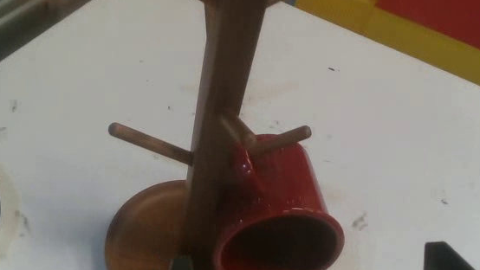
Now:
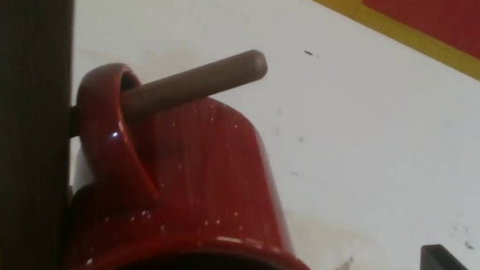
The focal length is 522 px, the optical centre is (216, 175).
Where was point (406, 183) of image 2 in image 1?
[402, 162]
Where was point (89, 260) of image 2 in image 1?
[239, 220]
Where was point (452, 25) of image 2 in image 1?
[450, 21]
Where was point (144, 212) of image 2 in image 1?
[259, 198]
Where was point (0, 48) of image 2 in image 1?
[209, 140]
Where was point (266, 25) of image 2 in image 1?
[300, 49]
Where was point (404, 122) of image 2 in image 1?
[402, 117]
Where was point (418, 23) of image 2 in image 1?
[422, 20]
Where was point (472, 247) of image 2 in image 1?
[446, 203]
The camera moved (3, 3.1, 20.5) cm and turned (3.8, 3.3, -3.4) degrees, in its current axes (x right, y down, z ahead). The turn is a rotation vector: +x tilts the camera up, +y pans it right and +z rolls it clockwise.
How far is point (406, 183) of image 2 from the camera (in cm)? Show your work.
Match in image 1: (402, 162)
Lens distortion: small
With the camera's turn undone = (402, 162) rotated by (-3.8, -3.3, 3.4) degrees = (368, 207)
Disparity in x = 368 - 406 = -38 px
Pixels from centre = 368 - 216 = 152 px
Depth = (focal length · move right - pixels from centre · move ahead) / disparity = (522 · 3 - 152 · 20.5) / (-38) = (1566 - 3116) / (-38) = -1550 / (-38) = 40.8 cm
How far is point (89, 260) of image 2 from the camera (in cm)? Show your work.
Match in image 1: (239, 220)
Lens distortion: small
With the camera's turn undone = (239, 220) rotated by (-3.8, -3.3, 3.4) degrees = (205, 255)
Disparity in x = 205 - 89 = 116 px
Pixels from centre = 205 - 216 = -11 px
Depth = (focal length · move right - pixels from centre · move ahead) / disparity = (522 · 3 - (-11) · 20.5) / 116 = (1566 - (-225.5)) / 116 = 1791.5 / 116 = 15.4 cm
